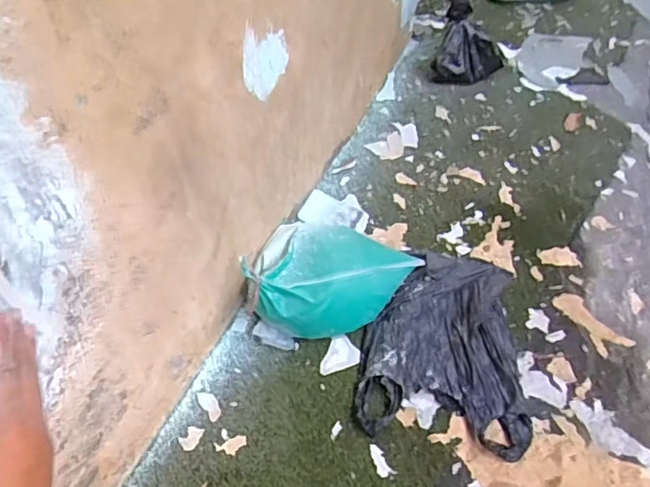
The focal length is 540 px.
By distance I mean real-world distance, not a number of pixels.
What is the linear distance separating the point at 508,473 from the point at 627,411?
214 mm

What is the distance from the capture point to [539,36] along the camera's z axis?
1.532 m

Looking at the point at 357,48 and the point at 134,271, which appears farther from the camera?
the point at 357,48

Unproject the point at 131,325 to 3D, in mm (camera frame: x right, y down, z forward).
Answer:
(-227, 97, 617)

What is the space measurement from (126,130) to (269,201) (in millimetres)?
391

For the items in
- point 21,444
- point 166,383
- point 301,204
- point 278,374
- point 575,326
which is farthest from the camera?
point 301,204

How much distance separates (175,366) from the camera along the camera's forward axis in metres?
0.765

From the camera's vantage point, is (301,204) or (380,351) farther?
(301,204)

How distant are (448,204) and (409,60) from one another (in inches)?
18.72

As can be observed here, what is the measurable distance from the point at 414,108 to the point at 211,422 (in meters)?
0.848

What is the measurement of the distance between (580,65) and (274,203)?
1.017 meters

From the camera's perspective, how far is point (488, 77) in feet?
4.467

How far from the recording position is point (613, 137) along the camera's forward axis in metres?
1.287

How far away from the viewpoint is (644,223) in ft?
3.695

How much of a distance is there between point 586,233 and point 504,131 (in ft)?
1.001

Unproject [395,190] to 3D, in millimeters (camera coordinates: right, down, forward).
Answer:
(140, -106, 1115)

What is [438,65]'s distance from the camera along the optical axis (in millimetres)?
1322

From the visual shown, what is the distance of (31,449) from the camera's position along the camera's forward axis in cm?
35.8

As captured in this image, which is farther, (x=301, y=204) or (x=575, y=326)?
(x=301, y=204)

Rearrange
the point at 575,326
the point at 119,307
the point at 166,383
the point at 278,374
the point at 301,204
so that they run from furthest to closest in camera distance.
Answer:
the point at 301,204 → the point at 575,326 → the point at 278,374 → the point at 166,383 → the point at 119,307

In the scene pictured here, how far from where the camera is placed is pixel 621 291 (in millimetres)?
1001

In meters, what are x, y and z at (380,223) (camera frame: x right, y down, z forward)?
(0.105, -0.038, 1.057)

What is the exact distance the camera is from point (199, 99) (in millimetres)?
606
